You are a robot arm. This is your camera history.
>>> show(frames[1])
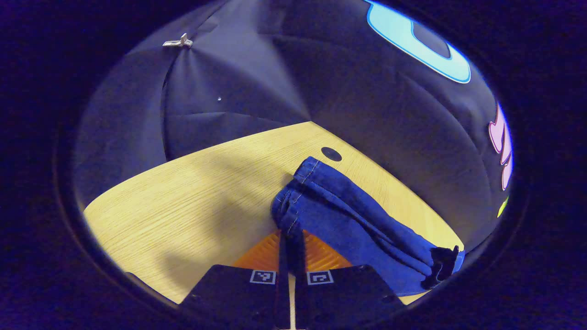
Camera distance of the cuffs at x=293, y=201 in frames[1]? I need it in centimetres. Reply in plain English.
Its depth is about 16.6 centimetres.
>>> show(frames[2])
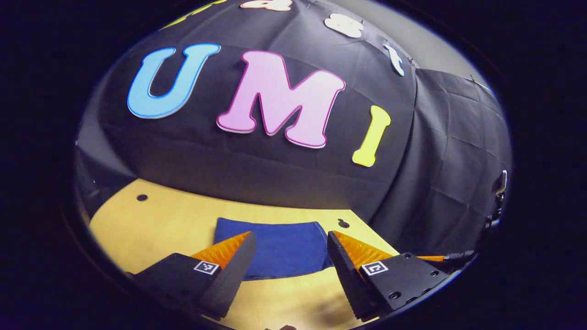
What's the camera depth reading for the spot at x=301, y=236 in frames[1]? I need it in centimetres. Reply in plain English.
Close to 12.4 centimetres.
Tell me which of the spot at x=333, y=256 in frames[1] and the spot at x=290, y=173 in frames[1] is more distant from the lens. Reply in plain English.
I think the spot at x=290, y=173 in frames[1].
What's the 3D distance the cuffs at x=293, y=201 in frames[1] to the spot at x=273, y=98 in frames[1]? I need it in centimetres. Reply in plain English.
Somewhere around 36.9 centimetres.
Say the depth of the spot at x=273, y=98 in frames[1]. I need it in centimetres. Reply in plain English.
Maybe 39.6 centimetres.
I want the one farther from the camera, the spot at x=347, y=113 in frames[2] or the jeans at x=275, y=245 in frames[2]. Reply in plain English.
My answer is the spot at x=347, y=113 in frames[2].
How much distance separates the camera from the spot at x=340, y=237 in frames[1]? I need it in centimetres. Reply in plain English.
Somewhere near 14.1 centimetres.
